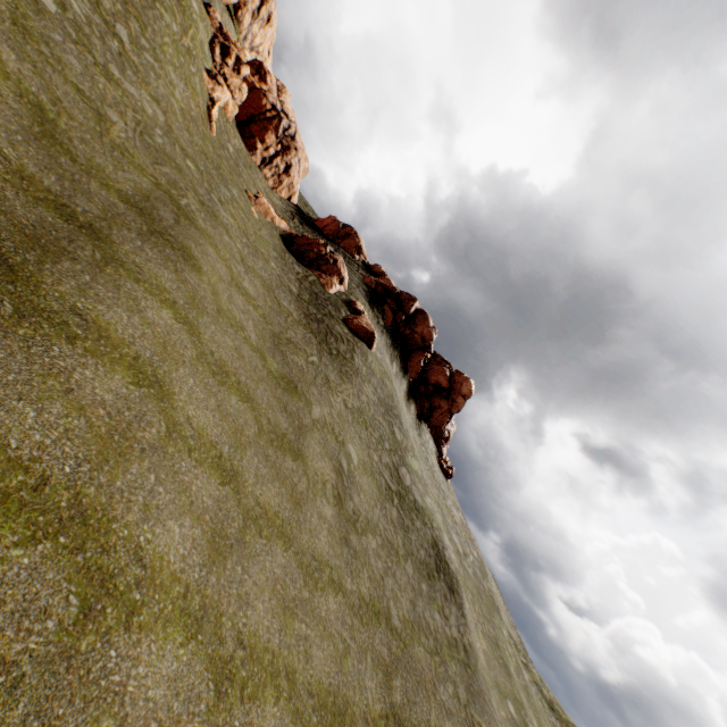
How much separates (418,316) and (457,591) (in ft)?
82.1

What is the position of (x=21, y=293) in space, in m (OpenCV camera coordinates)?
(-5.51, -1.12, 5.85)

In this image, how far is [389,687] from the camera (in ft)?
38.5

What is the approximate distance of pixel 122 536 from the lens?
5316mm

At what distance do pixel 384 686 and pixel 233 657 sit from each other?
7572 millimetres

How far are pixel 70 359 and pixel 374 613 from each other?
12781 mm

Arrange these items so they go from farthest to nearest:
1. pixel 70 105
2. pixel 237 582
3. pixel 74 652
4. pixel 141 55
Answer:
pixel 141 55 > pixel 70 105 > pixel 237 582 > pixel 74 652

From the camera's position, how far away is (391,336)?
3391cm

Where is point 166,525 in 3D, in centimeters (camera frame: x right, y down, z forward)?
(-340, 279, 626)

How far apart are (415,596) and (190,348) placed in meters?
14.7

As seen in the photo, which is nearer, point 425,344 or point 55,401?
point 55,401

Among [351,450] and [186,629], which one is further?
[351,450]

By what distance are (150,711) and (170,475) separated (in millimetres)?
3298

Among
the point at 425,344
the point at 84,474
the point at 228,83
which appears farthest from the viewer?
the point at 425,344

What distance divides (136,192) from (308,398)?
9670mm

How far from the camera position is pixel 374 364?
26.1 m

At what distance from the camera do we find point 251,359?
1321 cm

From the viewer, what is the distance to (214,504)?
785cm

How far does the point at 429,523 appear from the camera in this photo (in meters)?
21.7

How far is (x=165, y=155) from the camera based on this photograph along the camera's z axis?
51.1ft

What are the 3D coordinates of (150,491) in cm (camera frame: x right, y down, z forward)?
(-361, 216, 616)

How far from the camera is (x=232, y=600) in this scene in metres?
7.23

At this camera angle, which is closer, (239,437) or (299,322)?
(239,437)
